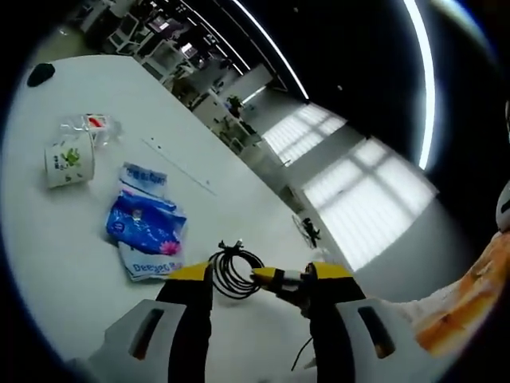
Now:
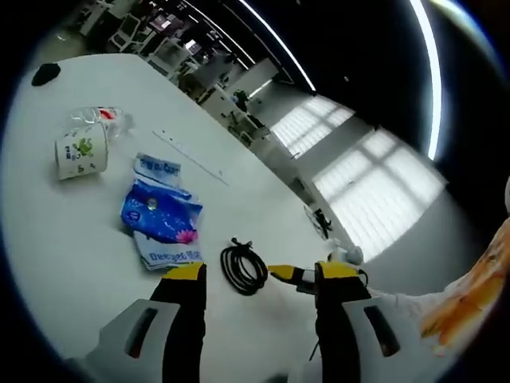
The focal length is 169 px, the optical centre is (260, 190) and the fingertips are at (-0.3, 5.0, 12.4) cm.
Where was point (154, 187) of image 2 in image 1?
[140, 197]
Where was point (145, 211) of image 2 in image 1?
[130, 222]
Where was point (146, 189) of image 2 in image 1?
[130, 200]
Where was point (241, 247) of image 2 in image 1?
[231, 250]
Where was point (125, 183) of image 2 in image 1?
[111, 193]
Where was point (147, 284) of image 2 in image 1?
[132, 295]
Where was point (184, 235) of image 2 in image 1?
[167, 247]
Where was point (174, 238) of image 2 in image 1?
[158, 249]
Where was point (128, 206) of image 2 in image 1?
[113, 216]
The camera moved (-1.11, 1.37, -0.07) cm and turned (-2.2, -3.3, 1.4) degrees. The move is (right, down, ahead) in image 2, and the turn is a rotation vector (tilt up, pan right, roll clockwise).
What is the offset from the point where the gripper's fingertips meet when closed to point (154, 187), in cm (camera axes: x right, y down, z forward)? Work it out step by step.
Same point in image 1: (140, 197)
Lens distortion: too large to triangulate
Depth ≈ 23.0 cm
Right of the camera ≈ -16.8 cm
Down from the camera ≈ -0.5 cm
From the fingertips = (right, down, depth) - fingertips = (-16.8, -0.5, 23.0) - (-0.3, 5.0, 12.4) = (-16.5, -5.5, 10.6) cm
Would the fingertips close on that exact spot? no
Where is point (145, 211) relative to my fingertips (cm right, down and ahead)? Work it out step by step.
Same point in image 1: (130, 222)
Lens distortion: too large to triangulate
Depth ≈ 20.3 cm
Right of the camera ≈ -16.8 cm
Down from the camera ≈ 3.0 cm
From the fingertips = (right, down, depth) - fingertips = (-16.8, 3.0, 20.3) - (-0.3, 5.0, 12.4) = (-16.5, -2.0, 7.9) cm
Would the fingertips close on that exact spot? no
